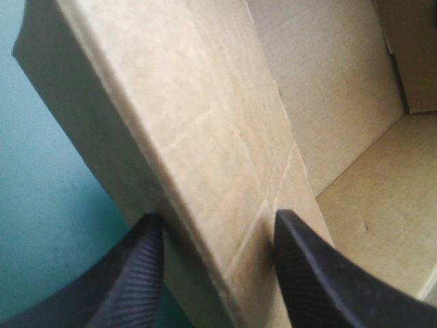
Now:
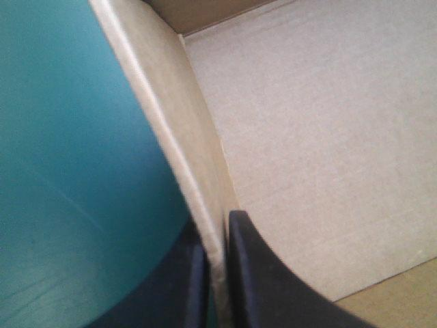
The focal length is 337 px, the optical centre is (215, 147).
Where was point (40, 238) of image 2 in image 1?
out of view
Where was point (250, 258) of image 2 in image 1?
on the gripper
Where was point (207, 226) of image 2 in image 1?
moved
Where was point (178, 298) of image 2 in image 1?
on the gripper
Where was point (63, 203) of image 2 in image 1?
out of view
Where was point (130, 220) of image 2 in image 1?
out of view
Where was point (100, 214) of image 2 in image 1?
out of view
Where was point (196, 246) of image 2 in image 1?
on the gripper
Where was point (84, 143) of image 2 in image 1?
out of view
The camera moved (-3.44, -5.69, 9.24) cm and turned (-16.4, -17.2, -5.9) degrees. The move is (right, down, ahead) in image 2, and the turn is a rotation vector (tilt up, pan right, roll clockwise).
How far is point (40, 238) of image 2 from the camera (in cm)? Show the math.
Match in image 1: out of view, so can't triangulate
Estimated depth ≈ 22.5 cm
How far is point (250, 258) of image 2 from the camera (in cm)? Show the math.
Match in image 1: it moves with the camera, so can't triangulate
Estimated depth ≈ 8.4 cm
